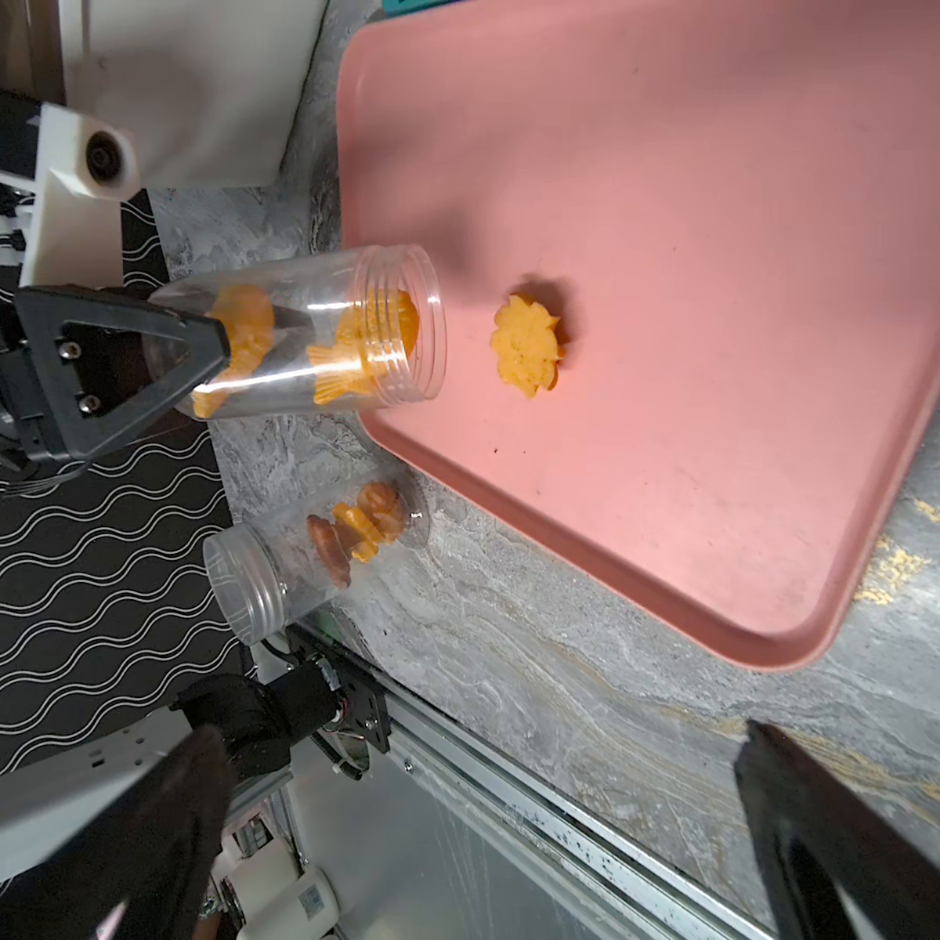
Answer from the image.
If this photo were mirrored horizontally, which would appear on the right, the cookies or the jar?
The jar.

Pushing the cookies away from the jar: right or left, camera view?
Right.

